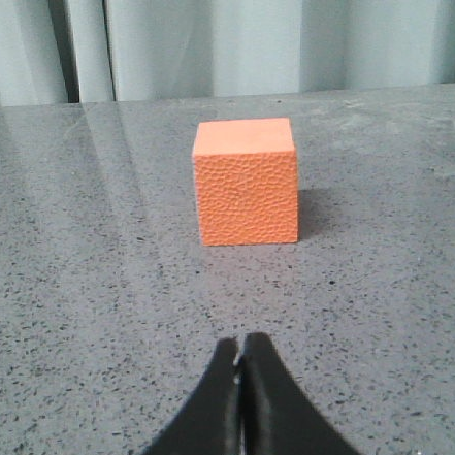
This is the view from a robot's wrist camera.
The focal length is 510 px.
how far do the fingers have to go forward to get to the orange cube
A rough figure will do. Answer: approximately 18 centimeters
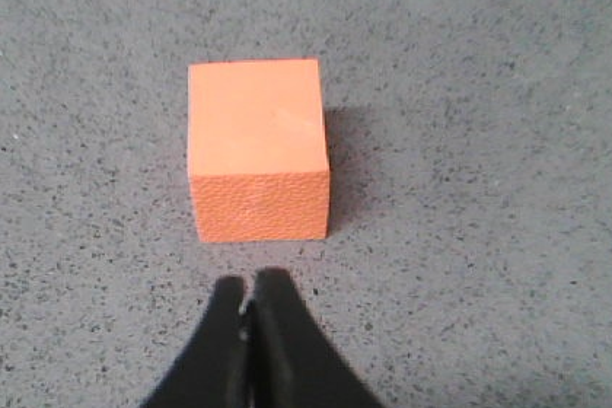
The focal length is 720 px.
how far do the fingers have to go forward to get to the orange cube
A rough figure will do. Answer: approximately 18 centimeters
